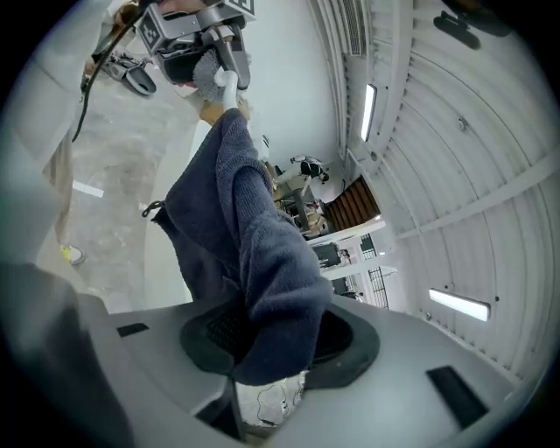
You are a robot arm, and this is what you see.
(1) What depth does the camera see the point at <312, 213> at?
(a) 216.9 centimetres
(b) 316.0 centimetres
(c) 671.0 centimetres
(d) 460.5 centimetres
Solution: (b)
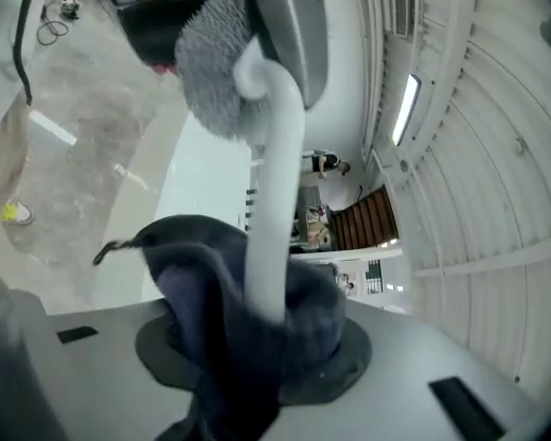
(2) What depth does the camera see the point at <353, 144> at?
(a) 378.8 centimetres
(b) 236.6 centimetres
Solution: (a)
